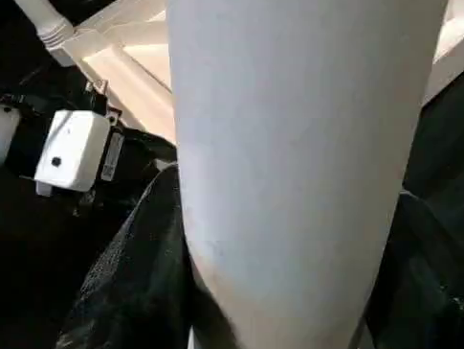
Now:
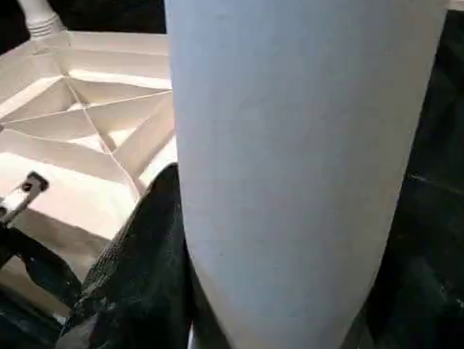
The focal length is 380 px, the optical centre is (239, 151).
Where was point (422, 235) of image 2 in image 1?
on the gripper
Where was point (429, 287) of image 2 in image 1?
on the gripper
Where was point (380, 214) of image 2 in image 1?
on the gripper
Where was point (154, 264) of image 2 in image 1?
on the gripper
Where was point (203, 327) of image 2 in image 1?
on the gripper
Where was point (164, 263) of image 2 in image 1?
on the gripper
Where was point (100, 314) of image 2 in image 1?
on the gripper
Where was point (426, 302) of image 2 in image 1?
on the gripper
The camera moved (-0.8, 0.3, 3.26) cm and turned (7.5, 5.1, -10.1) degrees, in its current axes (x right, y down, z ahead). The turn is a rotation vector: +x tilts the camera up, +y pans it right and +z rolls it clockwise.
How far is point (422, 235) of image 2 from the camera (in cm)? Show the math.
In image 1: it moves with the camera, so can't triangulate
Depth: about 6.8 cm
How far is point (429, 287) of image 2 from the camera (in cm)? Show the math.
In image 1: it moves with the camera, so can't triangulate
Depth: about 6.1 cm
